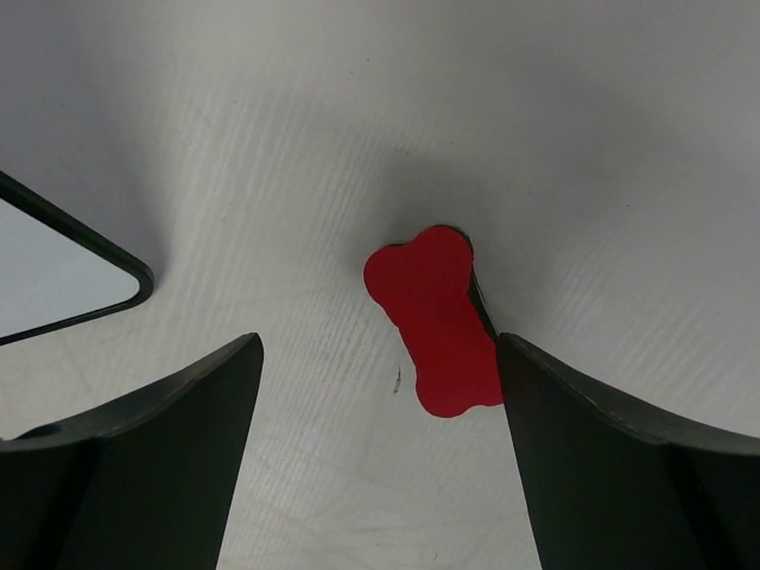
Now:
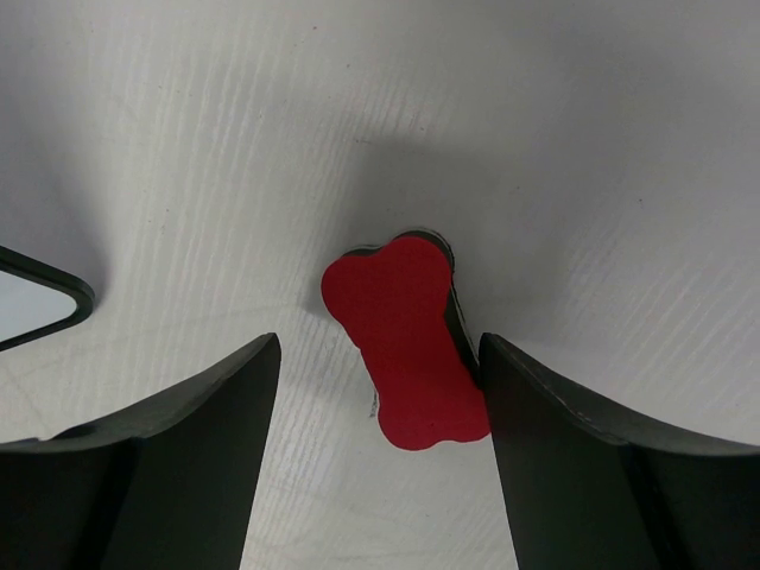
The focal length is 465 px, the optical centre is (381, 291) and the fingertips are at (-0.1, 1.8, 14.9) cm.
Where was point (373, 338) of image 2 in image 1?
[408, 316]
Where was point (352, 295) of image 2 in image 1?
[389, 279]
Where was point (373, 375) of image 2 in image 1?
[409, 349]
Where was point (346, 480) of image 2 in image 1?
[368, 452]
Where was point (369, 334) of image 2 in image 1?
[405, 313]
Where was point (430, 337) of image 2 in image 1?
[455, 313]
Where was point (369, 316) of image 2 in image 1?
[404, 294]
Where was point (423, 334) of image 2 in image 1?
[449, 310]
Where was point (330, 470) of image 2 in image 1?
[353, 443]
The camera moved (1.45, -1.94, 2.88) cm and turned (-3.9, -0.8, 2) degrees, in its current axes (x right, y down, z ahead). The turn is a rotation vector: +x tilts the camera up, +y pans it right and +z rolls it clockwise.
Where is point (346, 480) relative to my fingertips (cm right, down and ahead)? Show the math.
In image 1: (368, 452)
Lens distortion: small
Without the rotation = (368, 452) rotated by (3.9, 0.8, -2) degrees = (380, 418)
Parallax in y = 418 - 480 = -62 px
Pixels from centre = 418 - 291 = 127 px
Depth = (focal length * move down - pixels from centre * move ahead) / parallax = (465 * (-1.94) - 127 * 2.88) / (-62) = (-902.1 - 365.76) / (-62) = -1267.86 / (-62) = 20.4 cm
Right of the camera = (x - centre x) * depth / focal length = (346 - 381) * 20.4 / 465 = -1.5 cm
Down from the camera = (y - centre y) * depth / focal length = (480 - 291) * 20.4 / 465 = 8.3 cm
Offset = (right, down, depth) - fingertips = (-1.5, 8.3, 20.4) - (-0.1, 1.8, 14.9) = (-1.4, 6.5, 5.5) cm
Would the fingertips close on that exact spot? no
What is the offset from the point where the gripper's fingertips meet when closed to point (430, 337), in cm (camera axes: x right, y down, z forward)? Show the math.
In image 1: (455, 313)
Lens distortion: small
Without the rotation = (455, 313) rotated by (3.9, 0.8, -2) degrees = (462, 279)
Parallax in y = 279 - 337 = -58 px
Pixels from centre = 279 - 291 = -12 px
Depth = (focal length * move down - pixels from centre * move ahead) / parallax = (465 * (-1.94) - (-12) * 2.88) / (-58) = (-902.1 - (-34.56)) / (-58) = -867.54 / (-58) = 15.0 cm
Right of the camera = (x - centre x) * depth / focal length = (430 - 381) * 15.0 / 465 = 1.6 cm
Down from the camera = (y - centre y) * depth / focal length = (337 - 291) * 15.0 / 465 = 1.5 cm
Offset = (right, down, depth) - fingertips = (1.6, 1.5, 15.0) - (-0.1, 1.8, 14.9) = (1.7, -0.3, 0.1) cm
Would the fingertips close on that exact spot? yes
